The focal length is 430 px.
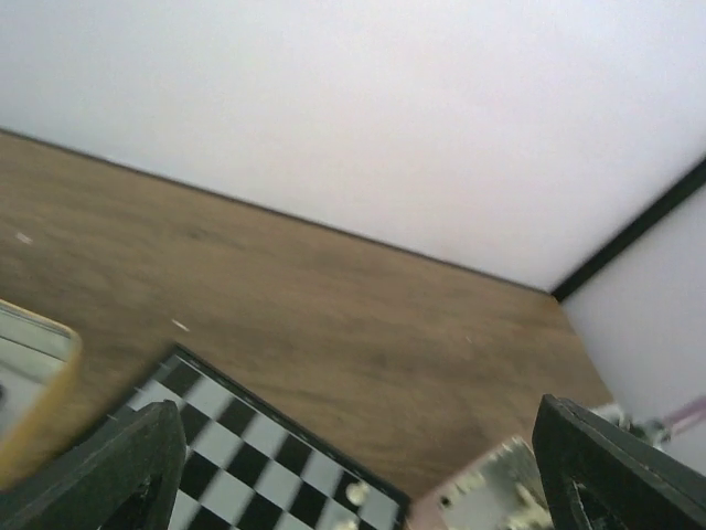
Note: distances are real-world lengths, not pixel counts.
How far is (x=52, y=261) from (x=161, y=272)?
0.105 meters

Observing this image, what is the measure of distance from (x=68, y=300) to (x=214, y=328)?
0.464ft

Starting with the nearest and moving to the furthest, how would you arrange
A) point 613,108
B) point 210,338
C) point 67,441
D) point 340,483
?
point 67,441 → point 340,483 → point 210,338 → point 613,108

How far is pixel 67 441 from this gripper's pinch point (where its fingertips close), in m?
0.345

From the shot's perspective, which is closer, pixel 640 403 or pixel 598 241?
pixel 640 403

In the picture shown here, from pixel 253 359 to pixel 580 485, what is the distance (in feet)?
1.400

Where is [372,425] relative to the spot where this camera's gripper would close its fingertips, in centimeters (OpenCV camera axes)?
(1.6, 14.1, 38.9)

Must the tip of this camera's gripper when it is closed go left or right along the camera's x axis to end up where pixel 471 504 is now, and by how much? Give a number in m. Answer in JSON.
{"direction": "right", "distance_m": 0.124}

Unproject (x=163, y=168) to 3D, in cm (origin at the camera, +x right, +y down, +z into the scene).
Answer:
(-28.0, -14.5, 62.0)

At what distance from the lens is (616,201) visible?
0.793 meters

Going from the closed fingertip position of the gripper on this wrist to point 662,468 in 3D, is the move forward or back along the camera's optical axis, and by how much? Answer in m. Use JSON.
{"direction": "back", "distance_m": 0.034}

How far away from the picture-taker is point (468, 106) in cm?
61.9

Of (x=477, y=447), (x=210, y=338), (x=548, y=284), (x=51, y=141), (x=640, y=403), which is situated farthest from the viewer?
(x=548, y=284)

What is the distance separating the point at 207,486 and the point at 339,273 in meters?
0.349

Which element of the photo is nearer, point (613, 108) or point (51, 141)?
point (51, 141)

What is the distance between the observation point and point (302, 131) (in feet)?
2.005

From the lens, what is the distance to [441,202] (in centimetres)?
73.7

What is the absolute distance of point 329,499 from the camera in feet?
1.273

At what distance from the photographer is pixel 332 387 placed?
0.495 meters

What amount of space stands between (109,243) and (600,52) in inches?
26.79

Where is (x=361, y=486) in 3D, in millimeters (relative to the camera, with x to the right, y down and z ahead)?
(4, 206, 408)

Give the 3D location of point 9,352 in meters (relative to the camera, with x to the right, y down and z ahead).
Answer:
(-0.293, 0.071, 0.360)

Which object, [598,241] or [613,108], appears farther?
[598,241]

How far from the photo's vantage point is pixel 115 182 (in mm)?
555

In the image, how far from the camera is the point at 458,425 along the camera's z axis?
54.4 centimetres

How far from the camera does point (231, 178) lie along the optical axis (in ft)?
2.123

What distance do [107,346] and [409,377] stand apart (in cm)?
34.9
